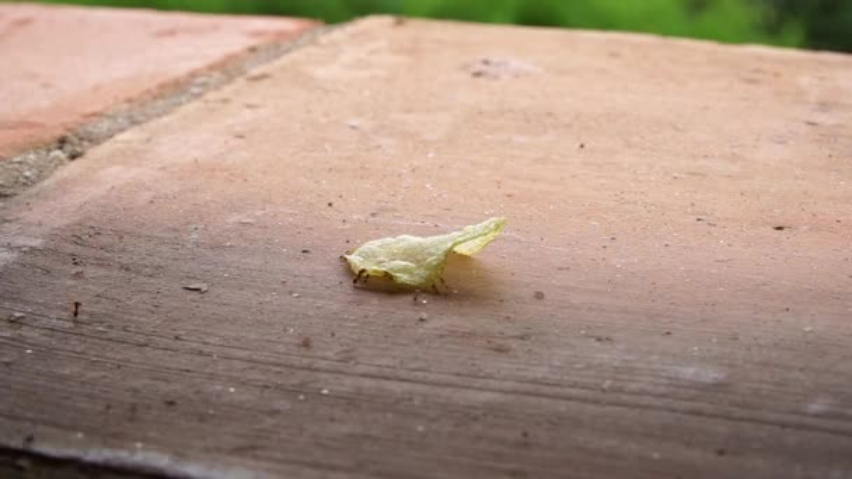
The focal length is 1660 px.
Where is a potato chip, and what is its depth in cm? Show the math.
Location: (419, 254)
Edges: (352, 271), (505, 226)
Size in pixels = sqrt((505 - 352)^2 + (271 - 226)^2) = 159 px
Real size: about 3.0 cm
Depth = focal length * real size / size in pixels = 1660 * 3.0 / 159 = 31.3 cm
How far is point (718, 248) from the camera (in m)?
0.319
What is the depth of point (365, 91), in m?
0.416
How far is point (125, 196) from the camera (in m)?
0.345
